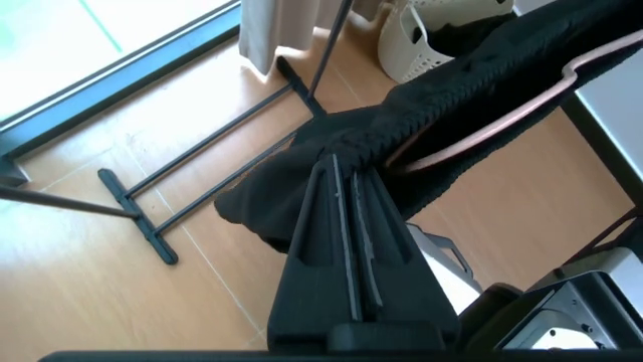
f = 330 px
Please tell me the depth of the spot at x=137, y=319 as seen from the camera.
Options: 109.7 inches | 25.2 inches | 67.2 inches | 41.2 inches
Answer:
41.2 inches
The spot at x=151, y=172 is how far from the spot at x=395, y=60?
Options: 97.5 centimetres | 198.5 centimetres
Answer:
97.5 centimetres
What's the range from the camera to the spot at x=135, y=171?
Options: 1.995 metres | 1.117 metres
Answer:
1.117 metres
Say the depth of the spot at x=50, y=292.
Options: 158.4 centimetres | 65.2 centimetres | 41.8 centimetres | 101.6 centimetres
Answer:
101.6 centimetres
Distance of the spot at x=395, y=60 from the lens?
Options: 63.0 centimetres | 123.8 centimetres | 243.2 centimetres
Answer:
123.8 centimetres
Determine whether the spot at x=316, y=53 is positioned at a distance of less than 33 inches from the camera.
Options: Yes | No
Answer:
No
